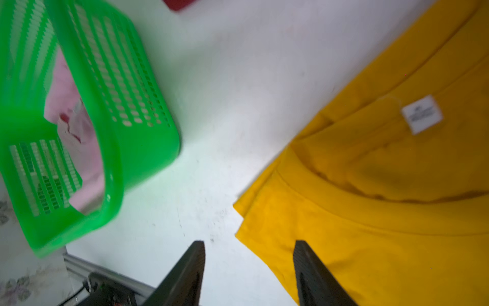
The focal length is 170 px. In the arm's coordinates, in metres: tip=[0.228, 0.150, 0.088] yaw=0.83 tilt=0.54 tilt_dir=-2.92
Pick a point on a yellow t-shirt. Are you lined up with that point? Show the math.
Yellow t-shirt: pixel (370, 190)
Spot straight below the gripper: (279, 200)
Gap right in the picture ≈ 0.065 m
Gap up in the picture ≈ 0.022 m
Picture right, in the arm's axes = (cos(yaw), sin(yaw)) = (cos(0.83), sin(0.83)) = (0.675, 0.738)
Picture up, in the arm's axes = (-sin(yaw), cos(yaw)) = (-0.738, 0.675)
Move = gap right * picture right + gap up * picture up = 0.065 * (0.675, 0.738) + 0.022 * (-0.738, 0.675) = (0.028, 0.063) m
Target = tip + move = (0.228, 0.150) + (0.028, 0.063) = (0.256, 0.213) m
Length of the move = sqrt(0.028^2 + 0.063^2) = 0.069 m
Lined up (within 0.02 m)? 0.069 >= 0.02, so no
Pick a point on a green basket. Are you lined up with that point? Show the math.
Green basket: pixel (92, 31)
Spot straight below the gripper: (279, 200)
Gap right in the picture ≈ -0.170 m
Gap up in the picture ≈ 0.143 m
Picture right, in the arm's axes = (cos(yaw), sin(yaw)) = (cos(0.83), sin(0.83)) = (0.675, 0.738)
Picture up, in the arm's axes = (-sin(yaw), cos(yaw)) = (-0.738, 0.675)
Move = gap right * picture right + gap up * picture up = -0.170 * (0.675, 0.738) + 0.143 * (-0.738, 0.675) = (-0.220, -0.029) m
Target = tip + move = (0.228, 0.150) + (-0.220, -0.029) = (0.008, 0.121) m
Length of the move = sqrt((-0.220)^2 + (-0.029)^2) = 0.222 m
Lined up (within 0.02 m)? 0.222 >= 0.02, so no
